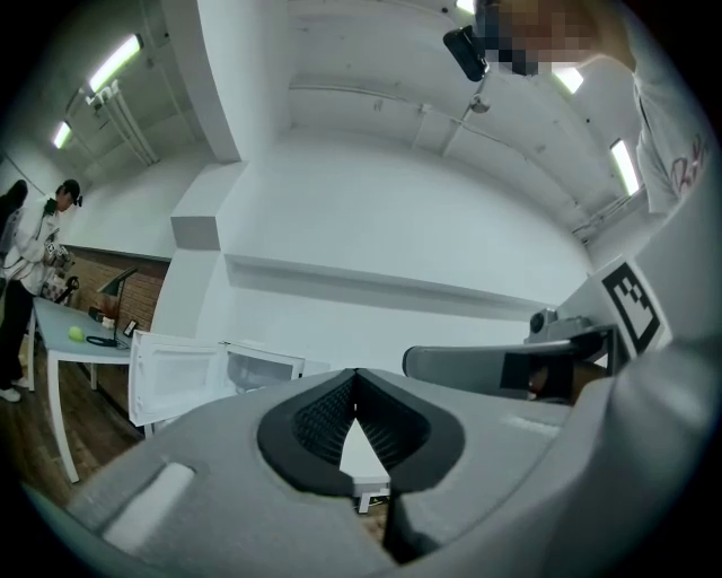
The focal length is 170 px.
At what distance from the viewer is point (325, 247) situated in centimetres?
96.0

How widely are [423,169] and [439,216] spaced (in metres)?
0.607

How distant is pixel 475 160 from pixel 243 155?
240.2cm

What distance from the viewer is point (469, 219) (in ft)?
4.023

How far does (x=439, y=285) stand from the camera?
1.001m

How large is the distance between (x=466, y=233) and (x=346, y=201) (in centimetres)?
94.0

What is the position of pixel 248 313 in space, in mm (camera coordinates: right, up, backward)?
(-669, -169, -938)

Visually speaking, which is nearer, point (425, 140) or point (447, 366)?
point (447, 366)

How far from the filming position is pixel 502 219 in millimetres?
1332

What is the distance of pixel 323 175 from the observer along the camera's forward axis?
46.09 inches

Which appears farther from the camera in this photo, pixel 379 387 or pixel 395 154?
pixel 395 154

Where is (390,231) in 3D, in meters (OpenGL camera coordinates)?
(0.216, 0.348, -1.054)

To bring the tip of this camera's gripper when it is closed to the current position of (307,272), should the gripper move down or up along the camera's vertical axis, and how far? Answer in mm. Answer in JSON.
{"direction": "up", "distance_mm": 138}

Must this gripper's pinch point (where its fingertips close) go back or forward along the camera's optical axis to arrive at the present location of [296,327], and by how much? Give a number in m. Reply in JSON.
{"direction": "forward", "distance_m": 0.840}

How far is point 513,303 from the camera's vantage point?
3.769 feet

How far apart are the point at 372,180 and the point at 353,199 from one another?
29.2 cm

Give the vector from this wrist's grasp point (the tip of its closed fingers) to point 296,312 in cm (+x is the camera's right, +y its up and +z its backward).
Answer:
(-37.5, -10.4, -87.1)

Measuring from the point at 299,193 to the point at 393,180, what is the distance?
0.754 metres

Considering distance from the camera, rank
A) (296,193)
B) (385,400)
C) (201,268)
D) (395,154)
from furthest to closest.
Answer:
(395,154) → (296,193) → (201,268) → (385,400)

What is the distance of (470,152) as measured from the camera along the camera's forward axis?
4.783ft

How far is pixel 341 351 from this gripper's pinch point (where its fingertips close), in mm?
896

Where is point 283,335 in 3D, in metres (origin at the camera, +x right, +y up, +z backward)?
(-0.429, -0.292, -0.925)

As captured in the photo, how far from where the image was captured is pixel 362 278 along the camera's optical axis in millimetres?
1040

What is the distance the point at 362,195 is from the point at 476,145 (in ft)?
5.348

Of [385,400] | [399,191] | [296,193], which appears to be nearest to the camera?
[385,400]

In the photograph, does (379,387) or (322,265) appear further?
(322,265)

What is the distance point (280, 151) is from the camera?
1235 mm
